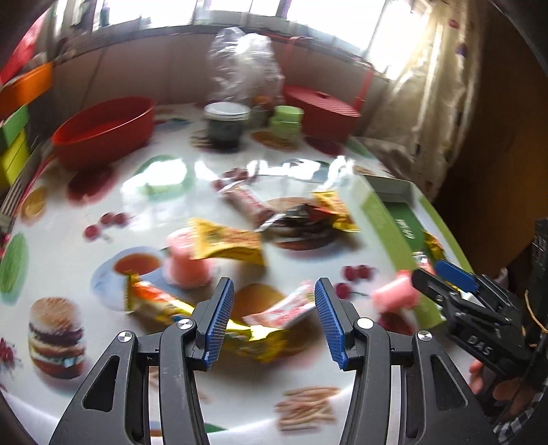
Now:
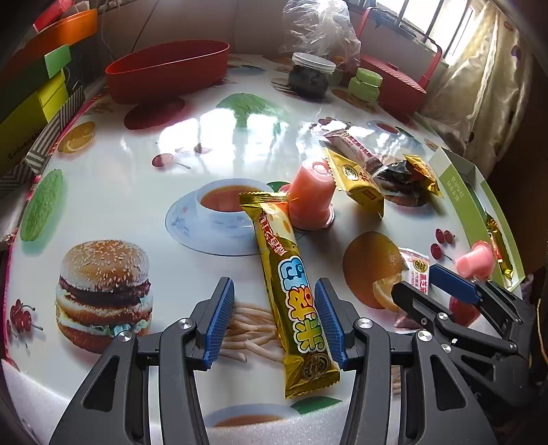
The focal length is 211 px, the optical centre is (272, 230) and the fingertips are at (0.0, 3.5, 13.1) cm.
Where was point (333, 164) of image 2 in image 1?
[195, 233]
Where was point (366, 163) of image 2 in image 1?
[256, 215]
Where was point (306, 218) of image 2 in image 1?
[184, 280]
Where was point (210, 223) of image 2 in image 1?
[119, 285]
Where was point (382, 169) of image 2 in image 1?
[277, 217]
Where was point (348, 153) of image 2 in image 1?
[241, 207]
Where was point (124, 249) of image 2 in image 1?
[66, 304]
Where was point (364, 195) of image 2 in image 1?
[236, 254]
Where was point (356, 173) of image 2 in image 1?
[221, 237]
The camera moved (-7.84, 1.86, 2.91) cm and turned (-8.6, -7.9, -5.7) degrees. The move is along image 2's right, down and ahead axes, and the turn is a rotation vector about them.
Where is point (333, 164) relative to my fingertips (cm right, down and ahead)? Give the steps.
In image 1: (195, 233)
Lens distortion: small
Without the rotation = (195, 233) rotated by (8.6, 7.9, 5.7) degrees = (228, 196)
Shift in x = 228 - 333 = -105 px
Pixels from centre = 228 - 272 = -44 px
Depth = (focal length * move right - pixels from centre * move ahead) / shift = (211 * (-7.84) - (-44) * 2.91) / (-105) = (-1654.24 - (-128.04)) / (-105) = -1526.2 / (-105) = 14.5 cm
Right of the camera: about 4.5 cm
Down from the camera: about -4.8 cm
Offset = (right, down, depth) - fingertips = (4.5, -4.8, 14.5) - (0.0, 3.5, 13.1) = (4.5, -8.3, 1.4) cm
Would closing now pinch that exact spot? no
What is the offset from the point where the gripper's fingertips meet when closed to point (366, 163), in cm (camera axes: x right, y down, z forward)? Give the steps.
In image 1: (256, 215)
Lens distortion: too large to triangulate
Estimated depth: about 19.0 cm
Right of the camera: about 9.5 cm
Down from the camera: about -6.7 cm
Offset = (right, down, depth) - fingertips = (9.5, -6.7, 19.0) - (0.0, 3.5, 13.1) = (9.5, -10.2, 5.9) cm
Would closing now pinch that exact spot? no
